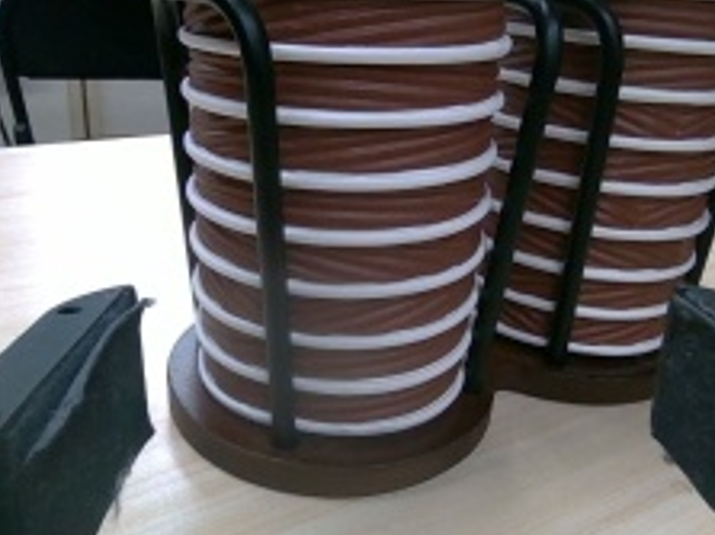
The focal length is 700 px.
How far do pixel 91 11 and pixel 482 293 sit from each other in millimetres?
950

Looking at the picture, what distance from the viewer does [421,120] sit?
161mm

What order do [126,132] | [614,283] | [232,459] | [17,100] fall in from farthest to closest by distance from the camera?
[126,132] → [17,100] → [614,283] → [232,459]

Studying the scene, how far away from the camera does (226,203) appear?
0.581 feet

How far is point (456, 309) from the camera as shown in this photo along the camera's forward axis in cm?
19.6

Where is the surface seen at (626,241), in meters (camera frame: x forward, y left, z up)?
(0.226, -0.086, 0.008)

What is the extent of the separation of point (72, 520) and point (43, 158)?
1.449 ft

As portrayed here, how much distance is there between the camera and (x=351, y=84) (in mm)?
155

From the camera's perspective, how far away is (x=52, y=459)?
0.07 metres

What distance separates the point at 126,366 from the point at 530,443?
158mm

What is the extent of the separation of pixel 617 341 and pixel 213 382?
0.14m

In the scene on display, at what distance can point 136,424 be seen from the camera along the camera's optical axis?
9.7 centimetres

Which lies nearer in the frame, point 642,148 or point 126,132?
point 642,148

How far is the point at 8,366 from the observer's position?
0.08 metres

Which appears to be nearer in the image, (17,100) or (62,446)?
(62,446)

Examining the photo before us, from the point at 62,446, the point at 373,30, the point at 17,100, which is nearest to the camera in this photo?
the point at 62,446

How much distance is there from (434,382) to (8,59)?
1010 millimetres

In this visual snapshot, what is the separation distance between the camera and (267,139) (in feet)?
0.51

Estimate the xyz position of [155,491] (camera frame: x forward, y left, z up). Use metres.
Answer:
(0.186, 0.055, -0.061)

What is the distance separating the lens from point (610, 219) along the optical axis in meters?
0.22

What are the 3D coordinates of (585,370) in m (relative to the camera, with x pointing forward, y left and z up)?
(0.240, -0.078, -0.035)

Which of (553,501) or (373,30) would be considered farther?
(553,501)

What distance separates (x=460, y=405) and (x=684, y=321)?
0.13 meters
